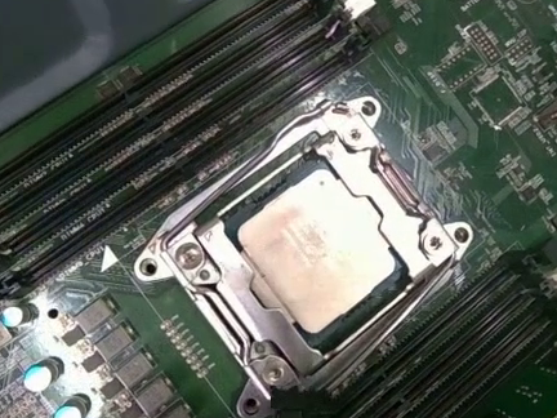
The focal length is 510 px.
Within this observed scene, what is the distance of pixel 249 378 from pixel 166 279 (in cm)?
4.3

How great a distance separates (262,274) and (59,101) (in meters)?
0.09

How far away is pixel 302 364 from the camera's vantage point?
16.5 cm

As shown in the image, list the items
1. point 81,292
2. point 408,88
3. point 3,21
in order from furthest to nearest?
point 408,88 → point 81,292 → point 3,21

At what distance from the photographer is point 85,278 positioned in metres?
0.16

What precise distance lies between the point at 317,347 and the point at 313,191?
2.03 inches

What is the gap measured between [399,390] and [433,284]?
0.04 meters

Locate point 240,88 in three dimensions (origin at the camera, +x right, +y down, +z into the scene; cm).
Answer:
(-1.3, -4.2, 17.8)

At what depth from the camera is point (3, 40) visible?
13.3 cm

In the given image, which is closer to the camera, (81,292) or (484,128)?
(81,292)

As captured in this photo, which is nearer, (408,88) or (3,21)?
(3,21)

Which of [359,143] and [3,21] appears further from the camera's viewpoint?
[359,143]

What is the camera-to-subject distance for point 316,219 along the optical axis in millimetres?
170

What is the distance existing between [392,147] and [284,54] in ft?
0.17

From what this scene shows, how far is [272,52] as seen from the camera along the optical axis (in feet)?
0.59

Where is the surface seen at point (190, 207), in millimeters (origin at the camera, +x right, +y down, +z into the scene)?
(-30, -1, 170)

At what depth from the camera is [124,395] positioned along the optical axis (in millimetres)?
160

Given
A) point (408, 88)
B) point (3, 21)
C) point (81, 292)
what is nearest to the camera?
point (3, 21)

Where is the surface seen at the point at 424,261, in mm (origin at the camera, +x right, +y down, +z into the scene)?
(50, 18, 176)

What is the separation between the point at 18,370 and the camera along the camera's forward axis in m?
0.16

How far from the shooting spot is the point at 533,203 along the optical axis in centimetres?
19.3

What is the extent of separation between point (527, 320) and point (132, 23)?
16.9cm

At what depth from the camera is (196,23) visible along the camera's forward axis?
0.588 feet
